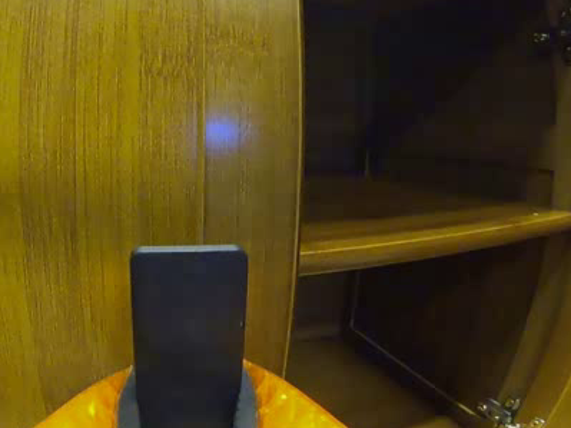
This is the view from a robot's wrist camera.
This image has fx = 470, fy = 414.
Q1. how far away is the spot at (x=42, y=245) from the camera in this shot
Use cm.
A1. ~15.2 centimetres

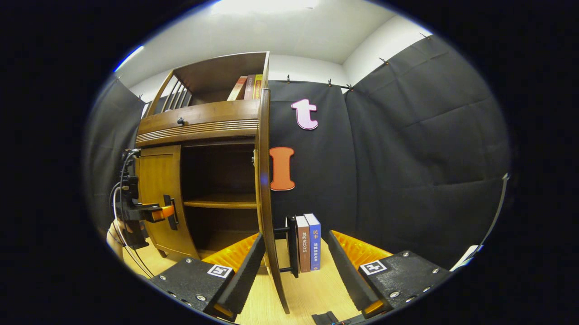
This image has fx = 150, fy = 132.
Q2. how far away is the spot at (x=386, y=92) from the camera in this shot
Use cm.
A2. ~63.6 centimetres

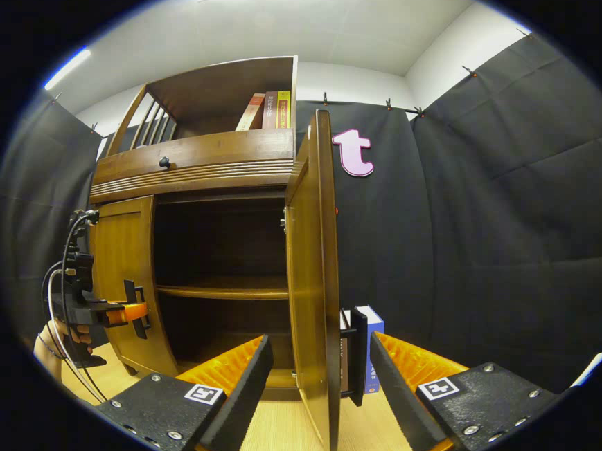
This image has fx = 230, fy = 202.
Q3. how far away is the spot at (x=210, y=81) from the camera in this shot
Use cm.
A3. ~58.9 centimetres

